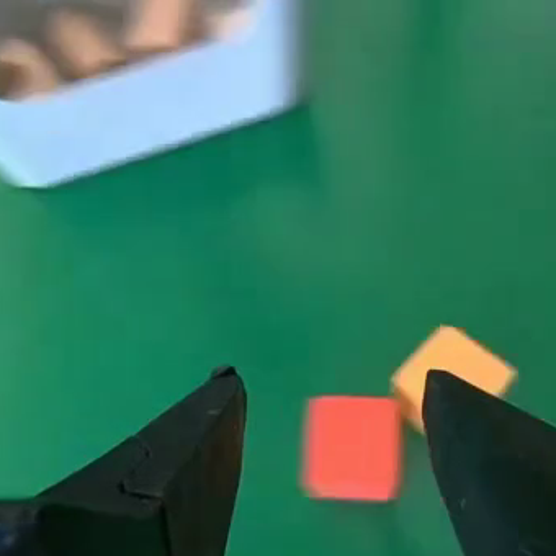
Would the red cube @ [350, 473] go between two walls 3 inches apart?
yes
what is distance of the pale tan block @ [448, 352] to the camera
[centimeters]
I'd say 18.8 centimeters.
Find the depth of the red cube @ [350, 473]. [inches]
Somewhere near 7.0 inches.
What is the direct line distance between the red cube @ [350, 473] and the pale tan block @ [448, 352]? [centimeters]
I'd say 5.5 centimeters.
